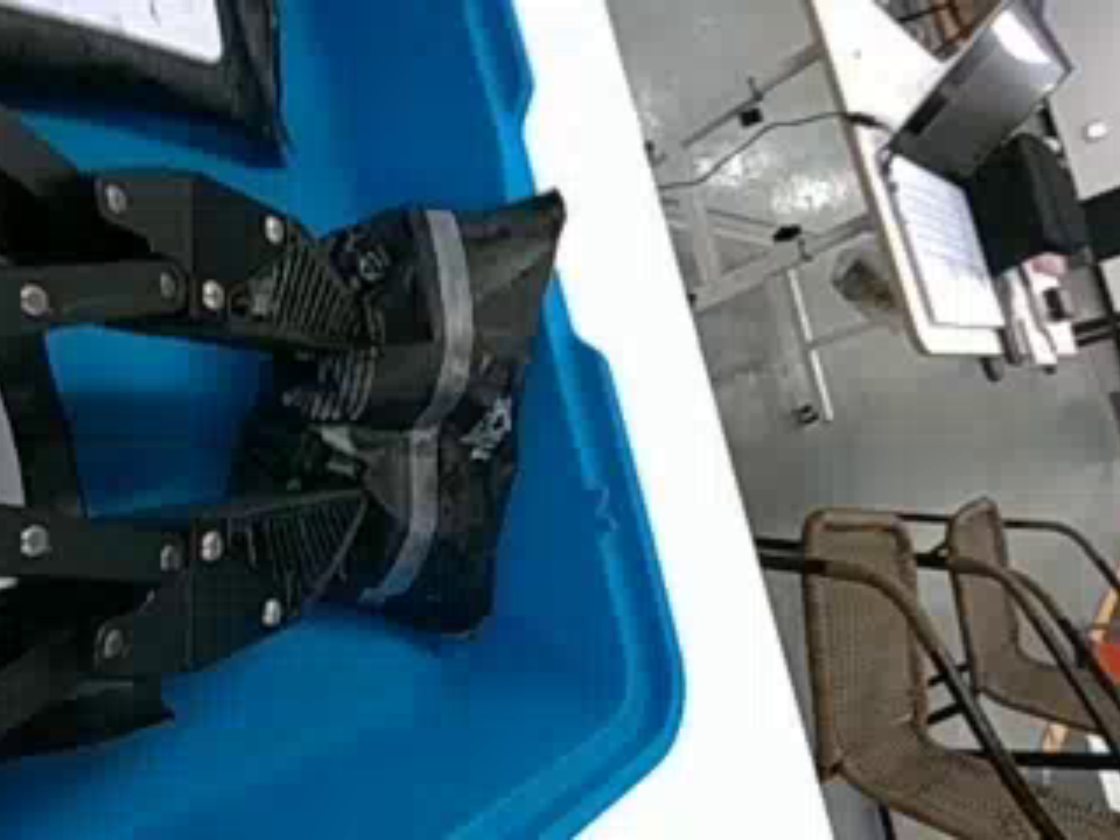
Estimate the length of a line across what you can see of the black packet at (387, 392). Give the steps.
Physical size ≈ 6.2 cm
Edges: (279, 373), (516, 416)
Apparent size = √((516 − 279)² + (416 − 373)²) = 241 px
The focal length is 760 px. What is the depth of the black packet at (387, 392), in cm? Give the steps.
Distance = focal length × physical size / apparent size = 760 × 6.2 / 241 = 19.6 cm
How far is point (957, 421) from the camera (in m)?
3.487
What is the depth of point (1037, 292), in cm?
158.9
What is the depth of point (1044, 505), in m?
4.417
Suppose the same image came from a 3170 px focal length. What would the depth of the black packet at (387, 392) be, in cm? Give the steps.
Distance = focal length × physical size / apparent size = 3170 × 6.2 / 241 = 81.6 cm
